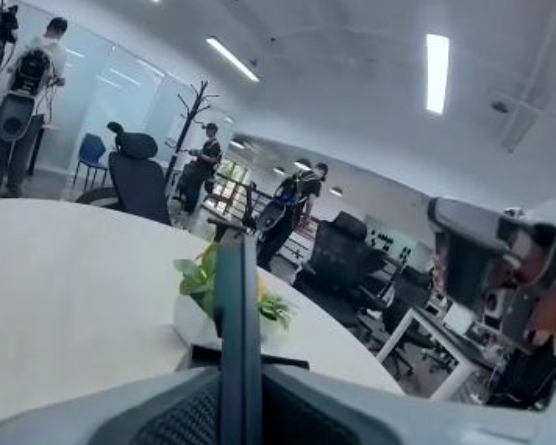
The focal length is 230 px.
How far would I have to move to get from the point at <150, 100> to the point at <192, 288> in a straight line? (Unit: meters) Roughly is fine.
4.8 meters
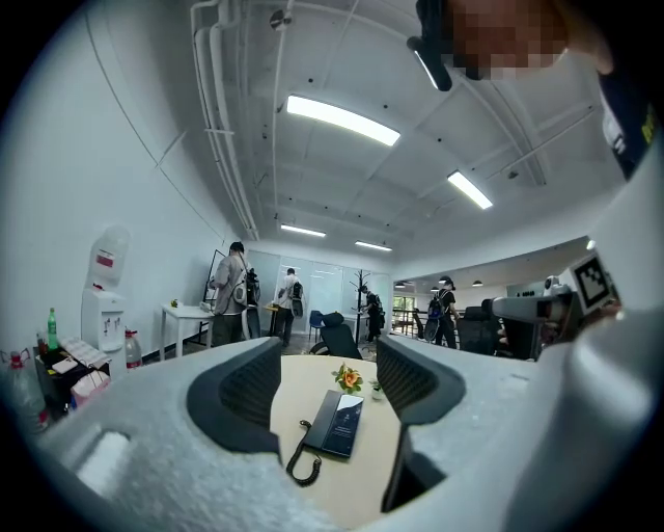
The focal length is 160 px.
How far would I have to move to get from the point at <277, 266> to the point at <442, 331> in a straight line? (Unit: meters) Roughly is fine.
4.6 meters
